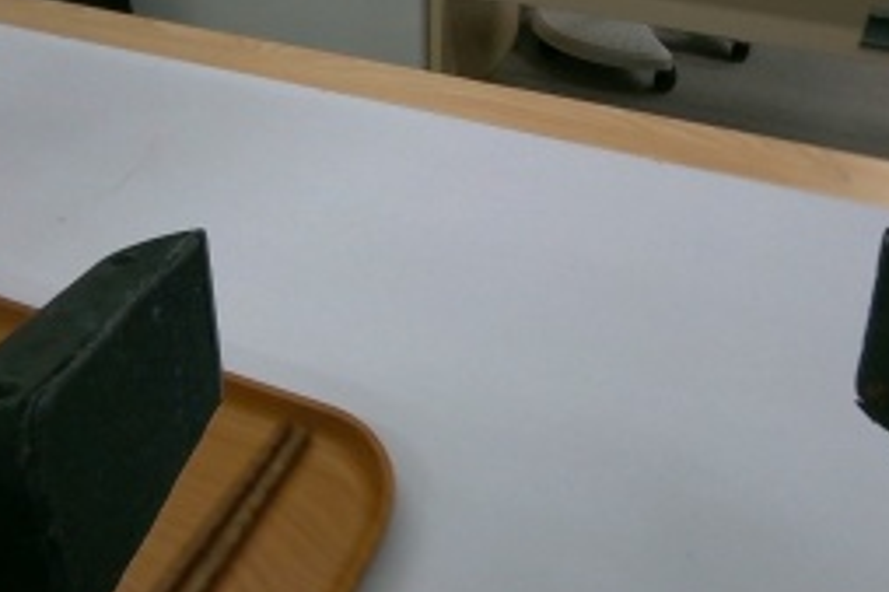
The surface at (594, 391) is 0.0 inches above the tabletop.
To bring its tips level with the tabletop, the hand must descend 5.0 inches.
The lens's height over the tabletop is 7.7 inches.
